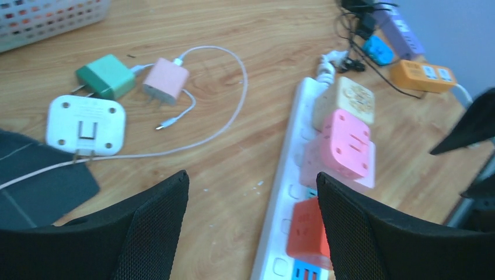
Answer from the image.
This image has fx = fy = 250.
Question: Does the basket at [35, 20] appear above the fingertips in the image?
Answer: Yep.

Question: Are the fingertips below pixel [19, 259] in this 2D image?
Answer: Nope.

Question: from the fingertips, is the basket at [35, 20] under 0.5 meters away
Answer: Yep

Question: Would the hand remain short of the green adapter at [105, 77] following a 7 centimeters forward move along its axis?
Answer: Yep

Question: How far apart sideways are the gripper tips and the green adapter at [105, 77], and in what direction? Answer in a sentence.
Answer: For the fingers to line up with the green adapter at [105, 77], the hand should shift 15.9 centimeters left.

